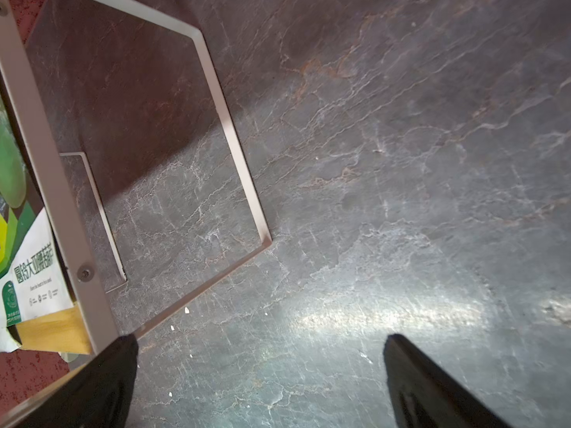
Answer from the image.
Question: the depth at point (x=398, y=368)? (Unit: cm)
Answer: 9.2 cm

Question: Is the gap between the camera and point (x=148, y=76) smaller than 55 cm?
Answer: Yes

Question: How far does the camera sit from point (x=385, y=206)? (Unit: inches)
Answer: 8.0 in

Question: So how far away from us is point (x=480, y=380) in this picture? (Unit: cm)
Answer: 20.2 cm

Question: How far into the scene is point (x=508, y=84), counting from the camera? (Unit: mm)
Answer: 160 mm

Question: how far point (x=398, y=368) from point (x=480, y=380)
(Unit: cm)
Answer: 15.8 cm

